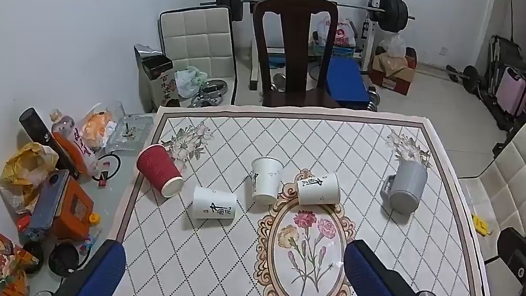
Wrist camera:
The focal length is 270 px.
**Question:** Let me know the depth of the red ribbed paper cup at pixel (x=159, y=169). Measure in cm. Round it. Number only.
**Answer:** 59

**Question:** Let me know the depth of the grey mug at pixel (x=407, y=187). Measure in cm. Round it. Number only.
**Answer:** 49

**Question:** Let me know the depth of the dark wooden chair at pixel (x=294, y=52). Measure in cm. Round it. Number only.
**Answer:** 123

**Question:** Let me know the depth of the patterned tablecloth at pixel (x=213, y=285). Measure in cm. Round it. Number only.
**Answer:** 48

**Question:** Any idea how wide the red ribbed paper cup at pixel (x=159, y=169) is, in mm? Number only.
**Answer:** 78

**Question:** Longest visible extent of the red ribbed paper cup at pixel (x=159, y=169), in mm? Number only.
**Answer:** 130

